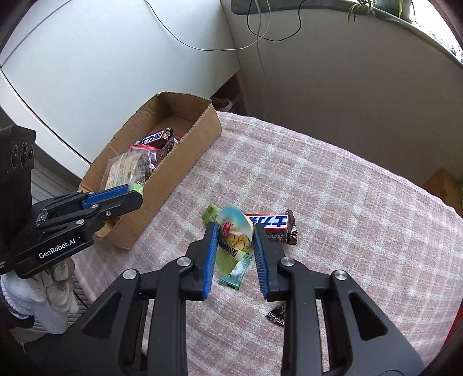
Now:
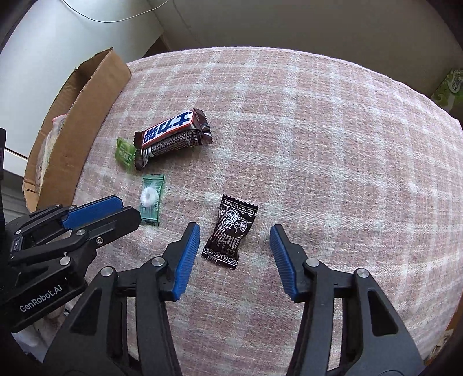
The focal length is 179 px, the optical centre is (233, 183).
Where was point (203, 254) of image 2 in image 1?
[267, 316]
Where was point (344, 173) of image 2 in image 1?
[370, 280]
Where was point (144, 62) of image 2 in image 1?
[236, 122]
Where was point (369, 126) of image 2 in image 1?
[399, 246]
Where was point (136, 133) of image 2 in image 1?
hidden
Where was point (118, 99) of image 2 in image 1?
[206, 154]
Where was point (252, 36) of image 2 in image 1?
[322, 100]
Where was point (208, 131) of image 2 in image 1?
[295, 234]
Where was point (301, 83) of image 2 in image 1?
[366, 203]
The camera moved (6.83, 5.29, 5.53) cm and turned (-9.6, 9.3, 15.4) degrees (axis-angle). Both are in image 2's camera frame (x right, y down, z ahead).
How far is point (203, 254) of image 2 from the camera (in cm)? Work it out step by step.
Match in image 1: (267, 316)
Lens distortion: too large to triangulate
Estimated depth: about 12.9 cm
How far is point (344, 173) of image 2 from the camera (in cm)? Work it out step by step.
Match in image 1: (370, 280)
Lens distortion: too large to triangulate
Estimated depth: about 12.6 cm
